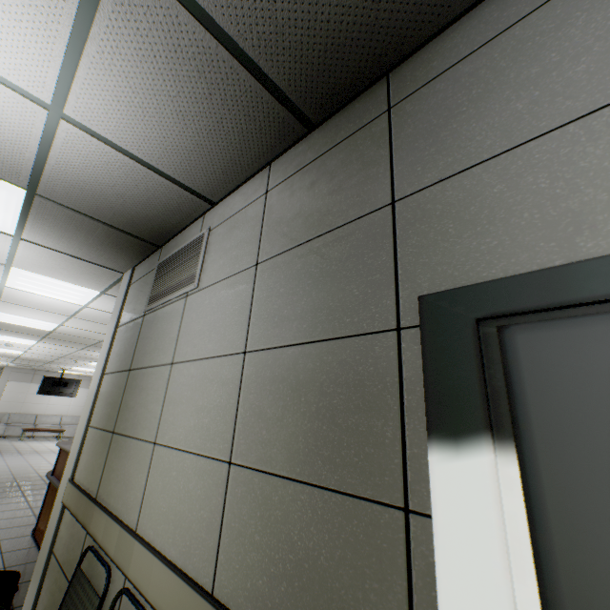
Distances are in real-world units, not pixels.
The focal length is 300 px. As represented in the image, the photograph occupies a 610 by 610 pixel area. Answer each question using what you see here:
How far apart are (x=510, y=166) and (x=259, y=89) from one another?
1188mm

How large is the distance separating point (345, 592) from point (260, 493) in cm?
43

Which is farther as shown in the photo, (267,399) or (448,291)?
(267,399)

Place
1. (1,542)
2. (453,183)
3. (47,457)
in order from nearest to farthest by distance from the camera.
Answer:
(453,183)
(1,542)
(47,457)

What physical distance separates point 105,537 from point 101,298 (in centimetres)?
359

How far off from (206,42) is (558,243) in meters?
1.52

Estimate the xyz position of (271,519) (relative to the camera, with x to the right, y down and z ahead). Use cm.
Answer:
(-12, 76, 108)

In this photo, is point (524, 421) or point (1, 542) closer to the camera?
point (524, 421)

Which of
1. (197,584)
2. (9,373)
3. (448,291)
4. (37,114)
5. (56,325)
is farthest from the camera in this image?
(9,373)

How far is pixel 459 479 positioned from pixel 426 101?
4.20 ft

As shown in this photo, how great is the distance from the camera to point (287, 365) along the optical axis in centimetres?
127

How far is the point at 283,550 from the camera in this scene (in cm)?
101

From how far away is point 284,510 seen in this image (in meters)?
1.06

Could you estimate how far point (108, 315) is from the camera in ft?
17.7

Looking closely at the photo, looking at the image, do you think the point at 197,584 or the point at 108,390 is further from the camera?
the point at 108,390

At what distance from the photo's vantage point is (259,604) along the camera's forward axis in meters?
1.01

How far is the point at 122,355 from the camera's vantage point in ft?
9.32

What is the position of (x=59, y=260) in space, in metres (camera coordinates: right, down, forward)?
(-2.74, -0.50, 3.41)

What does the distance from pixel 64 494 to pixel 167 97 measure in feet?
10.5

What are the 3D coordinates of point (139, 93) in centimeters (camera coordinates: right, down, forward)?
(-83, -106, 153)

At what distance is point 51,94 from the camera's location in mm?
1566

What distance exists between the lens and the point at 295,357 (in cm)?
124

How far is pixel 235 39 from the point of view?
1279 mm
